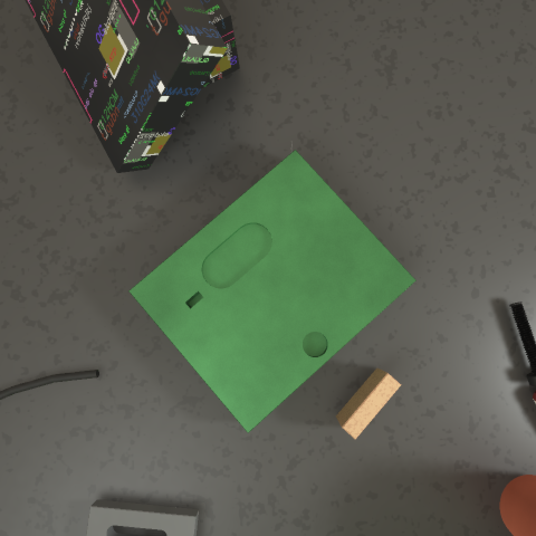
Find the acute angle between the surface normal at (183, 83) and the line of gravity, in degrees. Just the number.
90
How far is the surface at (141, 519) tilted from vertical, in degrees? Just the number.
90
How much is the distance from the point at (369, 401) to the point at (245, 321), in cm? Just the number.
10.6
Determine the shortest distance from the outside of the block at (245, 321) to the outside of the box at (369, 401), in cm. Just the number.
3.4
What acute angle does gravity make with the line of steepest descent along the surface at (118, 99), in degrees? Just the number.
42
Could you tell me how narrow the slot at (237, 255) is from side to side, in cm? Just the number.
2.9
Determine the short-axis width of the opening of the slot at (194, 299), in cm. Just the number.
0.6
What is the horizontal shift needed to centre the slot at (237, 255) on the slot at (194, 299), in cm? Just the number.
4.6
